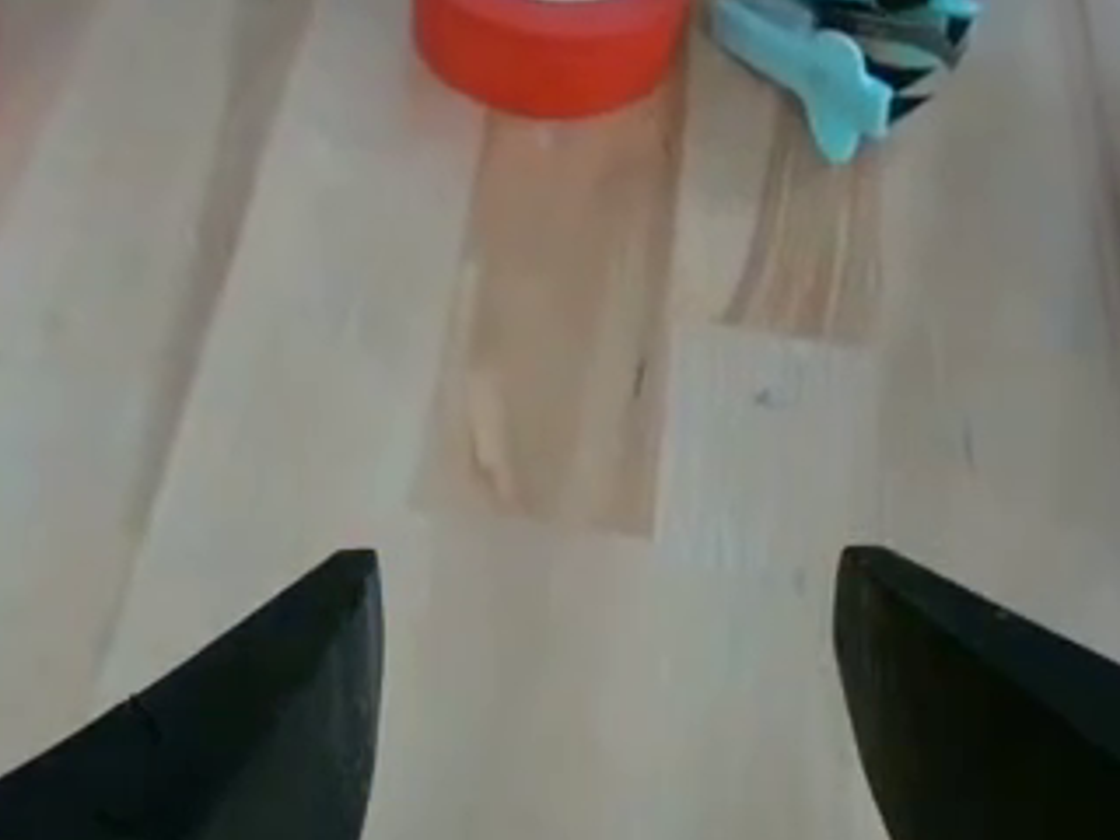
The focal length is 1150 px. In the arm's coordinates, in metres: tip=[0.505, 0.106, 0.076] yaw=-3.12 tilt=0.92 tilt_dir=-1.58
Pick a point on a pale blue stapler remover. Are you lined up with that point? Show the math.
Pale blue stapler remover: at (852, 54)
Going straight down, the gripper lands at: (579, 815)
Error right in the picture ≈ 0.057 m
Error up in the picture ≈ 0.148 m
Picture right, in the arm's axes = (cos(yaw), sin(yaw)) = (cos(-3.12), sin(-3.12)) = (-1.000, -0.022)
Picture up, in the arm's axes = (-sin(yaw), cos(yaw)) = (0.022, -1.000)
Move = error right · picture right + error up · picture up = 0.057 · (-1.000, -0.022) + 0.148 · (0.022, -1.000) = (-0.054, -0.149) m
New position = tip + move = (0.505, 0.106) + (-0.054, -0.149) = (0.451, -0.043) m
Distance to move = √((-0.054)² + (-0.149)²) = 0.158 m
Lined up (within 0.02 m)? 0.158 ≥ 0.02, so no
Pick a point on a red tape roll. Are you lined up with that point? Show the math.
Red tape roll: at (554, 54)
Going straight down, the gripper lands at: (579, 815)
Error right in the picture ≈ -0.004 m
Error up in the picture ≈ 0.145 m
Picture right, in the arm's axes = (cos(yaw), sin(yaw)) = (cos(-3.12), sin(-3.12)) = (-1.000, -0.022)
Picture up, in the arm's axes = (-sin(yaw), cos(yaw)) = (0.022, -1.000)
Move = error right · picture right + error up · picture up = -0.004 · (-1.000, -0.022) + 0.145 · (0.022, -1.000) = (0.007, -0.145) m
New position = tip + move = (0.505, 0.106) + (0.007, -0.145) = (0.512, -0.039) m
Distance to move = √(0.007² + (-0.145)²) = 0.145 m
Lined up (within 0.02 m)? 0.145 ≥ 0.02, so no
